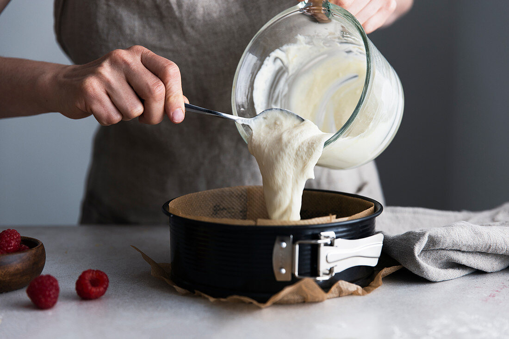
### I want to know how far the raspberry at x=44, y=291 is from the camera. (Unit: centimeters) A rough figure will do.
55

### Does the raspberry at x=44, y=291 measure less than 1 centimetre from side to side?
No.

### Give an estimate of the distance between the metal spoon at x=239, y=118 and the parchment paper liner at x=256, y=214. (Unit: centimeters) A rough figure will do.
10

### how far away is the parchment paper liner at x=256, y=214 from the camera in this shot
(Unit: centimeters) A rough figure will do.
69

